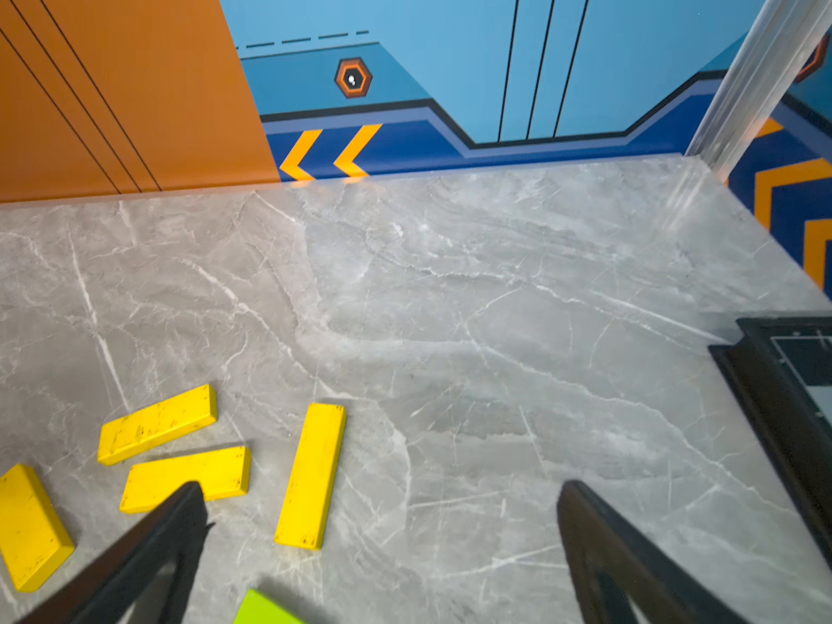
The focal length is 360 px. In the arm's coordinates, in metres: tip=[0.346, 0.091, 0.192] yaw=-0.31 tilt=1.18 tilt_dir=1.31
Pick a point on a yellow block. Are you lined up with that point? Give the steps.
Yellow block: at (30, 533)
Spot straight below the gripper: (418, 579)
Offset right in the image ≈ -0.279 m
Offset up in the image ≈ 0.024 m
Image right, in the arm's axes = (cos(yaw), sin(yaw)) = (cos(-0.31), sin(-0.31)) = (0.952, -0.305)
Image up, in the arm's axes = (-sin(yaw), cos(yaw)) = (0.305, 0.952)
Move = offset right × image right + offset up × image up = -0.279 × (0.952, -0.305) + 0.024 × (0.305, 0.952) = (-0.258, 0.108) m
Goal = tip + move = (0.346, 0.091) + (-0.258, 0.108) = (0.088, 0.199) m
Length of the move = √((-0.258)² + 0.108²) = 0.280 m
Lined up (within 0.02 m)? 0.280 ≥ 0.02, so no
